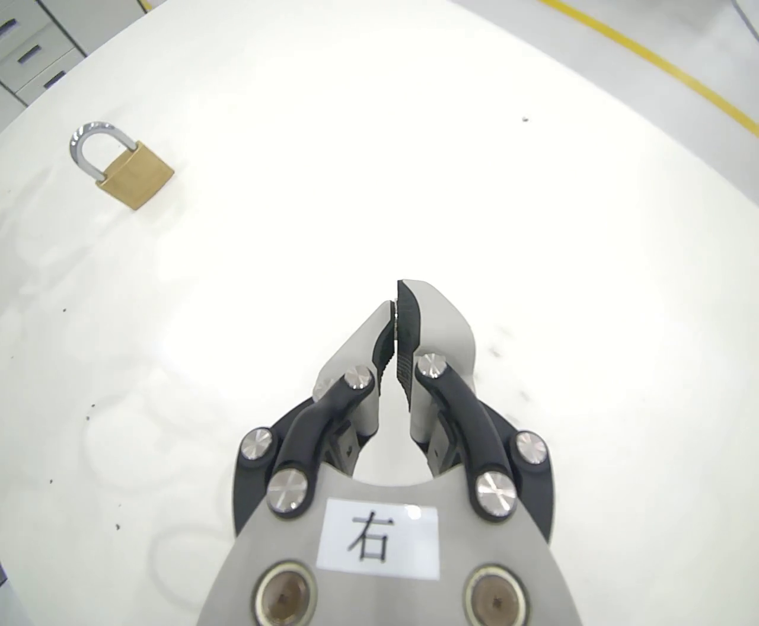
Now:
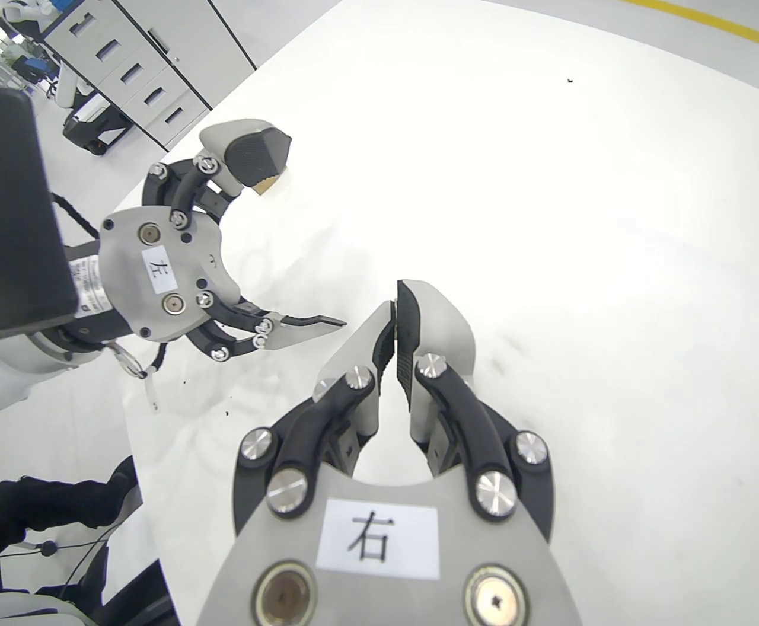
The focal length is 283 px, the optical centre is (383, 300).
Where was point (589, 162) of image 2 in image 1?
[551, 225]
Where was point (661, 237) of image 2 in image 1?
[617, 321]
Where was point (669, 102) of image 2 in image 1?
[629, 164]
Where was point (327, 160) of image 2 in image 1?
[239, 168]
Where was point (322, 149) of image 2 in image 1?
[231, 151]
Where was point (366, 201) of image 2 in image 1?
[294, 238]
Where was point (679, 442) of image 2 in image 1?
[625, 533]
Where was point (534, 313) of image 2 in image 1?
[496, 403]
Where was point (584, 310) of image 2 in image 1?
[546, 401]
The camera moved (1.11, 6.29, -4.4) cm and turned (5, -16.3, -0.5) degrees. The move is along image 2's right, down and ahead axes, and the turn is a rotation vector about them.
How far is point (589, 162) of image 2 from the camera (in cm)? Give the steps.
Match in image 1: (551, 225)
Lens distortion: too large to triangulate
Estimated depth ≈ 18.8 cm
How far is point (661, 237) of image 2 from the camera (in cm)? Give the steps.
Match in image 1: (617, 321)
Lens distortion: too large to triangulate
Estimated depth ≈ 15.7 cm
